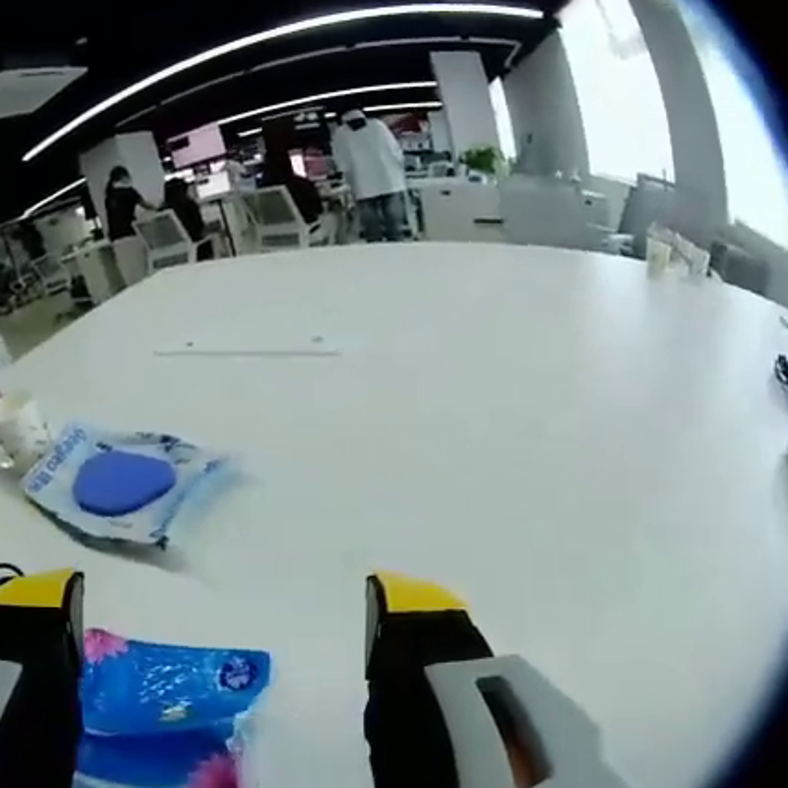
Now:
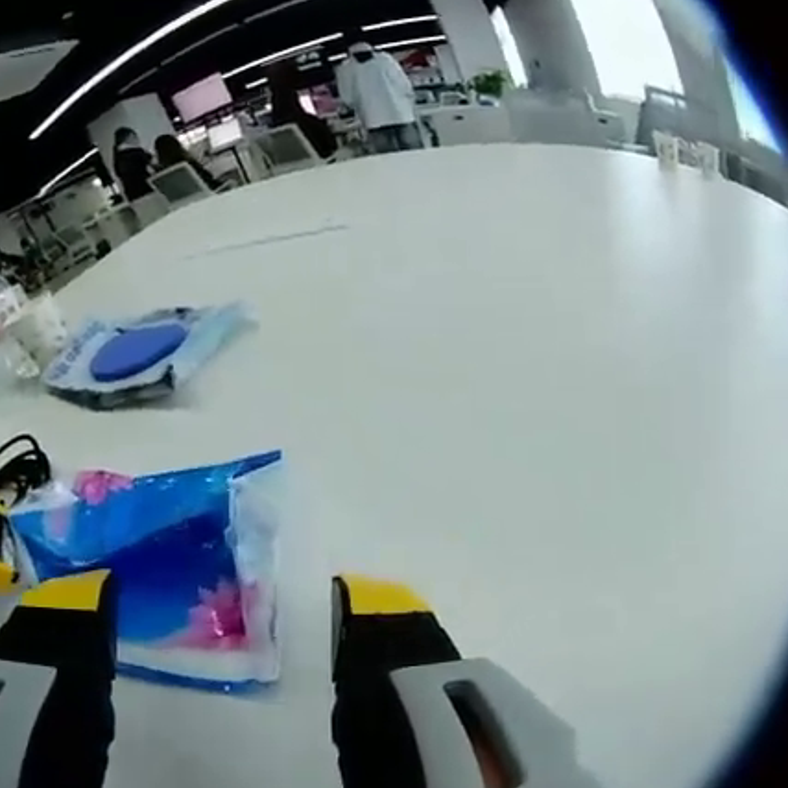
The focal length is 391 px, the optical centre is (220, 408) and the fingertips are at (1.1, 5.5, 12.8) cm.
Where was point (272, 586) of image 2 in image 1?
[259, 766]
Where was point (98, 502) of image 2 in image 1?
[97, 662]
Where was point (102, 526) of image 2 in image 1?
[102, 691]
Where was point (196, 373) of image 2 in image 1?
[187, 531]
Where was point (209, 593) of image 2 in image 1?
[204, 762]
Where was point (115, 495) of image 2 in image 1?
[112, 659]
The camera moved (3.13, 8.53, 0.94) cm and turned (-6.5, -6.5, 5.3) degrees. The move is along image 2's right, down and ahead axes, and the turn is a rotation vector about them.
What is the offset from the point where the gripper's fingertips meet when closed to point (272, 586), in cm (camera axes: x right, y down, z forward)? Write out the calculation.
Match in image 1: (259, 766)
Lens distortion: too large to triangulate
Estimated depth ≈ 13.2 cm
Right of the camera ≈ 1.9 cm
Down from the camera ≈ 6.5 cm
From the fingertips = (right, down, depth) - fingertips = (1.9, 6.5, 13.2) - (1.1, 5.5, 12.8) = (0.8, 1.0, 0.4) cm
Would closing now pinch that exact spot? yes
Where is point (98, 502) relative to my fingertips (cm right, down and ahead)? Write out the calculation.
Match in image 1: (97, 662)
Lens distortion: too large to triangulate
Estimated depth ≈ 19.1 cm
Right of the camera ≈ -6.3 cm
Down from the camera ≈ 4.9 cm
From the fingertips = (right, down, depth) - fingertips = (-6.3, 4.9, 19.1) - (1.1, 5.5, 12.8) = (-7.4, -0.6, 6.3) cm
Would closing now pinch that exact spot? no
